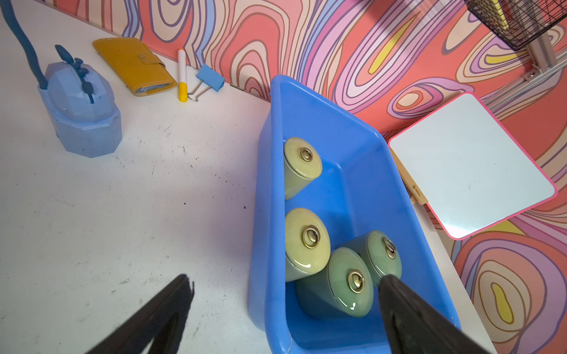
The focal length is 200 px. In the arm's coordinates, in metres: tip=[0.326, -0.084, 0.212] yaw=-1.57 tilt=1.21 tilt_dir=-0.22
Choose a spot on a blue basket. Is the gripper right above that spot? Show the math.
Blue basket: pixel (357, 197)
Going straight down, the gripper lands at: (195, 320)
Offset right in the picture ≈ 0.308 m
Offset up in the picture ≈ 0.243 m
Picture right, in the arm's axes = (cos(yaw), sin(yaw)) = (cos(-1.57), sin(-1.57)) = (0.001, -1.000)
Picture up, in the arm's axes = (-sin(yaw), cos(yaw)) = (1.000, 0.001)
Move = offset right × picture right + offset up × picture up = 0.308 × (0.001, -1.000) + 0.243 × (1.000, 0.001) = (0.243, -0.308) m
Goal = tip + move = (0.326, -0.084) + (0.243, -0.308) = (0.569, -0.392) m
Length of the move = √(0.243² + (-0.308)²) = 0.392 m
Lined up (within 0.02 m)? 0.392 ≥ 0.02, so no
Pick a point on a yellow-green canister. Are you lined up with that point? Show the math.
Yellow-green canister: pixel (308, 244)
Going straight down, the gripper lands at: (195, 320)
Offset right in the picture ≈ 0.097 m
Offset up in the picture ≈ 0.072 m
Picture right, in the arm's axes = (cos(yaw), sin(yaw)) = (cos(-1.57), sin(-1.57)) = (0.001, -1.000)
Picture up, in the arm's axes = (-sin(yaw), cos(yaw)) = (1.000, 0.001)
Move = offset right × picture right + offset up × picture up = 0.097 × (0.001, -1.000) + 0.072 × (1.000, 0.001) = (0.072, -0.097) m
Goal = tip + move = (0.326, -0.084) + (0.072, -0.097) = (0.398, -0.181) m
Length of the move = √(0.072² + (-0.097)²) = 0.121 m
Lined up (within 0.02 m)? 0.121 ≥ 0.02, so no
